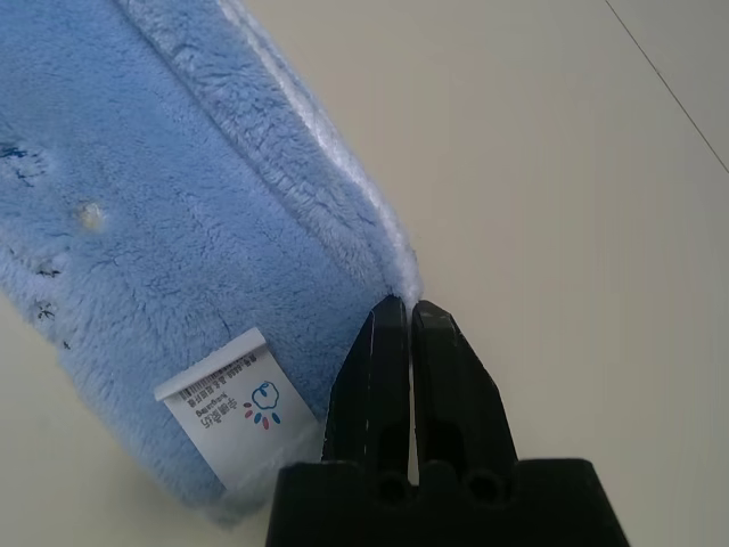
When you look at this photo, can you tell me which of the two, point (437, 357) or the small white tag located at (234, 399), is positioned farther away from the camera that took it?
the small white tag located at (234, 399)
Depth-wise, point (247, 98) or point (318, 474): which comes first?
point (318, 474)
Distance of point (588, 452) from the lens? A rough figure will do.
about 199 millimetres
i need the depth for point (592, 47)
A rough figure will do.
about 291 millimetres
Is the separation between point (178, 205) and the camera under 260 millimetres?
yes
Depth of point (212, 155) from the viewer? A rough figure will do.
about 137 millimetres
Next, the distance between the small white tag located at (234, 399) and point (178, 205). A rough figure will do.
about 57 millimetres
